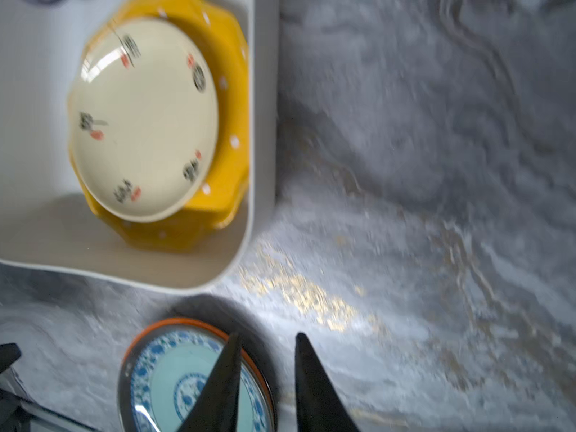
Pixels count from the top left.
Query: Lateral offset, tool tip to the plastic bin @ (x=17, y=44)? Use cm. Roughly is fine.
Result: Roughly 23 centimetres to the left for the plastic bin @ (x=17, y=44).
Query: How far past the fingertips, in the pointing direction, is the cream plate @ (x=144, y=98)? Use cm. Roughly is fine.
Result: 18 centimetres.
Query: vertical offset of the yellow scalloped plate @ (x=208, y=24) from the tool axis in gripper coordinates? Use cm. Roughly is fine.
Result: In the tool frame, the vertical correction needed to align with the yellow scalloped plate @ (x=208, y=24) is 12 centimetres up.
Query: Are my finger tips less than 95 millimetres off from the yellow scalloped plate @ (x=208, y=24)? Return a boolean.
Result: False
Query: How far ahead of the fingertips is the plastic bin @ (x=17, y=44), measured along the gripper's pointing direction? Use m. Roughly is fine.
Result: The plastic bin @ (x=17, y=44): 0.21 metres.
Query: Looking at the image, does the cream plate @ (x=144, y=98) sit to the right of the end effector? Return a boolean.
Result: False
